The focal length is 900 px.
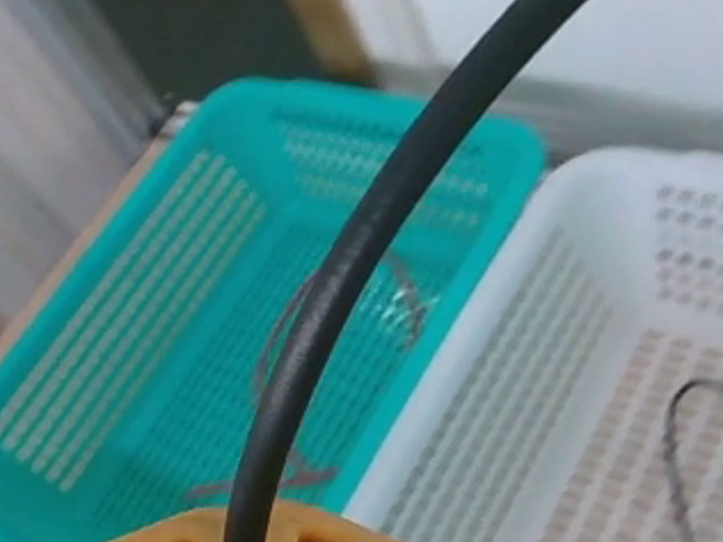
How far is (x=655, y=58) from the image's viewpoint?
587mm

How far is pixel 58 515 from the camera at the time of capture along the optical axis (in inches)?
22.49

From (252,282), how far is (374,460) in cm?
26.0

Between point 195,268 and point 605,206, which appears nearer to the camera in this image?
point 605,206

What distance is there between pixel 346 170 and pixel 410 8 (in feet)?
0.453

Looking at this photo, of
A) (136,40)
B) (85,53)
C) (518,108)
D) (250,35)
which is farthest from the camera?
(136,40)

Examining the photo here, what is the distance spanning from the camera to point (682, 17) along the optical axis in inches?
21.53

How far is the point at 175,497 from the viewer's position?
1.885 feet

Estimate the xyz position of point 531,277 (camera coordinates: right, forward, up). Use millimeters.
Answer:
(86, 481, -3)

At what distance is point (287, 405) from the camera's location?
0.230 ft

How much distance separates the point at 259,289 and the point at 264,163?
0.307 ft

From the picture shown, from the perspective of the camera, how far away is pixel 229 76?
2.287 m

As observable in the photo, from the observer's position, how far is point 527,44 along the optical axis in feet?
0.222

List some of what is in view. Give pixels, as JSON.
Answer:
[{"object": "black cable", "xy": [433, 136]}]

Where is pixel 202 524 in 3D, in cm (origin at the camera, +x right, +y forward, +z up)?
(-1.5, 8.6, -2.4)

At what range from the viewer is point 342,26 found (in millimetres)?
716

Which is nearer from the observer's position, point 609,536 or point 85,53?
point 609,536

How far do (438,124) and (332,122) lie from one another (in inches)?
21.65
